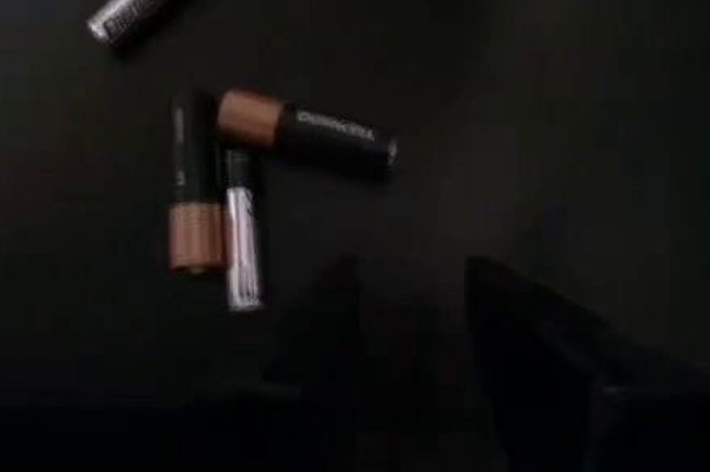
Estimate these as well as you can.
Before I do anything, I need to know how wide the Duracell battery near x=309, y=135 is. ~14 mm
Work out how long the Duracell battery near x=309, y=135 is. ~51 mm
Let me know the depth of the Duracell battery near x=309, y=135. ~142 mm
